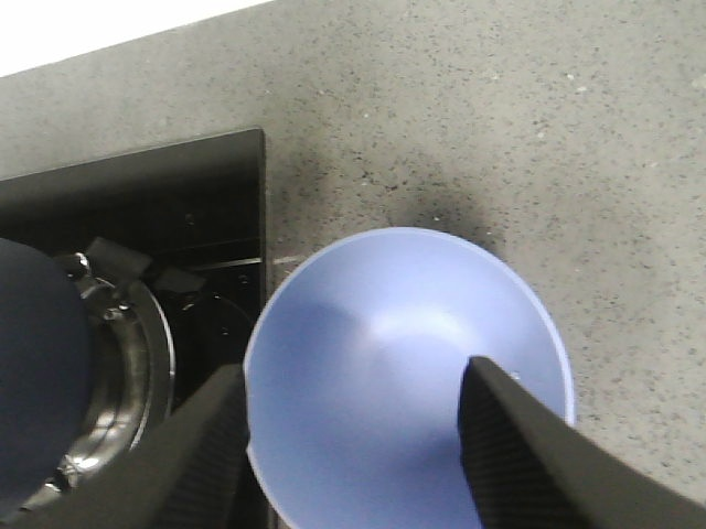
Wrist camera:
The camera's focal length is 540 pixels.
Prompt: How far in the gripper's pointing direction does the light blue bowl at pixel <408, 374> lie beyond the fingertips (m)? Just the number.
Response: 0.160

Prompt: Is 0.4m more than the distance from the fingertips to the pot at pixel <33, 374>? Return a boolean.
Response: true

Prompt: With respect to the gripper, is the light blue bowl at pixel <408, 374> located on the left or on the right?
Response: right

